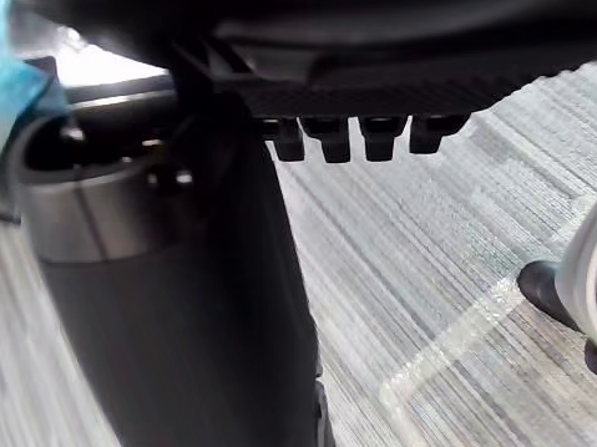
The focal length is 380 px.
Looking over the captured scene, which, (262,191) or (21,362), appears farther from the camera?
(21,362)

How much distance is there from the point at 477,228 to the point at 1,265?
139.7 cm

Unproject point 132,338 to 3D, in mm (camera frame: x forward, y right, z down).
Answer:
(48, -20, 14)

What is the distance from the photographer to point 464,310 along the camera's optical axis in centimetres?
52.9

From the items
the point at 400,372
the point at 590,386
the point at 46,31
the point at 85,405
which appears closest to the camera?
the point at 46,31

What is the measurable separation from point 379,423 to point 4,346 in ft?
3.818

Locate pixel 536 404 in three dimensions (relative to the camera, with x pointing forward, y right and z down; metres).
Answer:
(0.469, 0.313, 0.238)

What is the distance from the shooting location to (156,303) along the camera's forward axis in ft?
0.156

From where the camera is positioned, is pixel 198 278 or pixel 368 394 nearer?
pixel 198 278

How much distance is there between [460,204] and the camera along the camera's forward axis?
0.548 metres

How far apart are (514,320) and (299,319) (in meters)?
0.534

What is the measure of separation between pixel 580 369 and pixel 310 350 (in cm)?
54.3

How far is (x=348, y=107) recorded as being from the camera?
0.061 m

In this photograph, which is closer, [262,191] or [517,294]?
[262,191]

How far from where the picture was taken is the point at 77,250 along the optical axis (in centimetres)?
4.5

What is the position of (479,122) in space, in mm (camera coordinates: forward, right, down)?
(547, 282, -157)

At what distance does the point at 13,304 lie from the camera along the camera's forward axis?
120.4cm

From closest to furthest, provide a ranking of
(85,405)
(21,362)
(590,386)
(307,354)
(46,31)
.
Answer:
(46,31)
(307,354)
(590,386)
(85,405)
(21,362)

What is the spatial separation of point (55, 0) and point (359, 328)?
2.028ft

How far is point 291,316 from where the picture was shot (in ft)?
0.206

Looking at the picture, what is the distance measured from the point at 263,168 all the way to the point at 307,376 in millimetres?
37

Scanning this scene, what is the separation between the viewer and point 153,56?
46 millimetres

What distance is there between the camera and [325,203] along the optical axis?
2.211 ft
